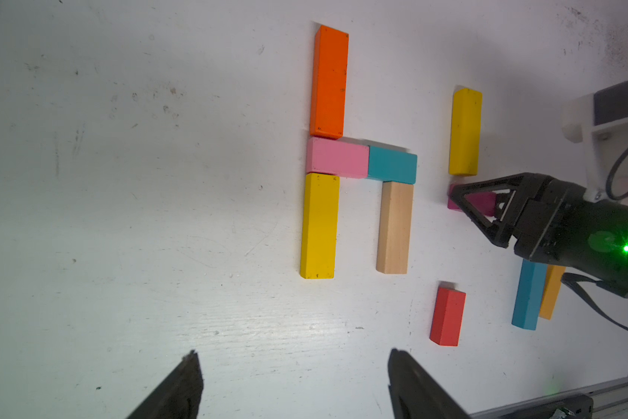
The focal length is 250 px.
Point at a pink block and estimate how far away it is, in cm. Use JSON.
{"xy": [337, 158], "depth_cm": 22.9}
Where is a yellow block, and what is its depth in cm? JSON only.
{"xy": [322, 184], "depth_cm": 22.6}
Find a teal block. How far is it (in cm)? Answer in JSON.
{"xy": [392, 166], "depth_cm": 25.0}
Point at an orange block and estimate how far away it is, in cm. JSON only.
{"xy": [332, 39], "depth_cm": 22.4}
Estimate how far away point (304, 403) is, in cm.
24.7
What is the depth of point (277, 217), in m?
0.228
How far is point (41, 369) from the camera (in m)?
0.178
